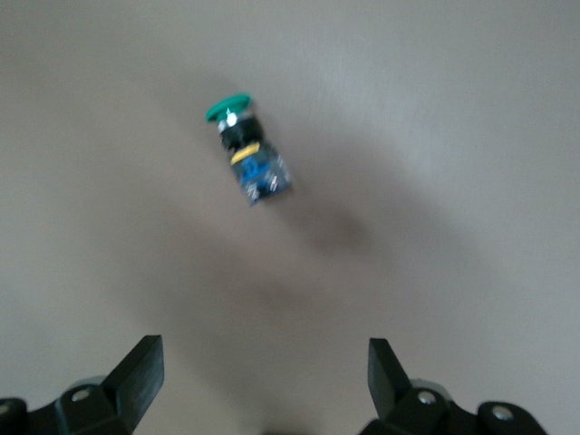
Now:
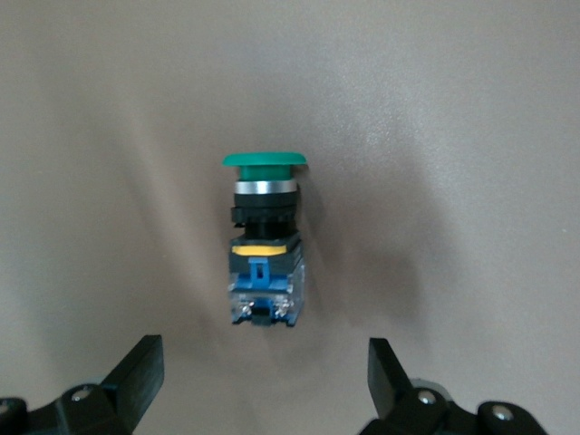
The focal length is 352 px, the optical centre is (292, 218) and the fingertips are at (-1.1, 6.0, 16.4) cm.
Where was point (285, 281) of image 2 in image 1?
[268, 165]
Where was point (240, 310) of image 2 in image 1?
[252, 195]
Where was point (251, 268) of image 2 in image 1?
[246, 167]
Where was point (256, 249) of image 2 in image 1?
[242, 153]
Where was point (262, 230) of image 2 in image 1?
[242, 143]
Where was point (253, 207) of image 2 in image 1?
[232, 134]
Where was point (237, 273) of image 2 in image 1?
[241, 175]
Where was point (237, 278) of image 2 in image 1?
[242, 177]
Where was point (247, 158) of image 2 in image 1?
[217, 107]
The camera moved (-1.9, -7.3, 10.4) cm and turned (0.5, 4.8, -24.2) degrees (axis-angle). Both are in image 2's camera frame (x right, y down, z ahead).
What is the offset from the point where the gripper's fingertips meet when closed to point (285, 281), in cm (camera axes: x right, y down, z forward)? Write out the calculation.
In image 1: (268, 165)
Lens distortion: small
Without the rotation = (268, 165) rotated by (-0.5, -4.8, 24.2) degrees = (262, 156)
Disparity in y = 156 - 281 = -125 px
Pixels from centre = 156 - 218 = -62 px
Depth = (focal length * move down - pixels from centre * move ahead) / disparity = (352 * (-7.3) - (-62) * 10.4) / (-125) = (-2569.6 - (-644.8)) / (-125) = -1924.8 / (-125) = 15.4 cm
Right of the camera = (x - centre x) * depth / focal length = (285 - 292) * 15.4 / 352 = -0.3 cm
Down from the camera = (y - centre y) * depth / focal length = (281 - 218) * 15.4 / 352 = 2.8 cm
From the fingertips = (right, down, depth) - fingertips = (-0.3, 2.8, 15.4) - (-1.1, 6.0, 16.4) = (0.8, -3.2, -1.0) cm
Would the fingertips close on that exact spot? no
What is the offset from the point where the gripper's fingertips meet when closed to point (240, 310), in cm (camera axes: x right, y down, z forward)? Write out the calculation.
In image 1: (252, 195)
Lens distortion: small
Without the rotation = (252, 195) rotated by (-0.5, -4.8, 24.2) degrees = (235, 177)
Disparity in y = 177 - 310 = -133 px
Pixels from centre = 177 - 218 = -41 px
Depth = (focal length * move down - pixels from centre * move ahead) / disparity = (352 * (-7.3) - (-41) * 10.4) / (-133) = (-2569.6 - (-426.4)) / (-133) = -2143.2 / (-133) = 16.1 cm
Right of the camera = (x - centre x) * depth / focal length = (240 - 292) * 16.1 / 352 = -2.4 cm
Down from the camera = (y - centre y) * depth / focal length = (310 - 218) * 16.1 / 352 = 4.2 cm
From the fingertips = (right, down, depth) - fingertips = (-2.4, 4.2, 16.1) - (-1.1, 6.0, 16.4) = (-1.3, -1.8, -0.3) cm
Would the fingertips close on that exact spot? no
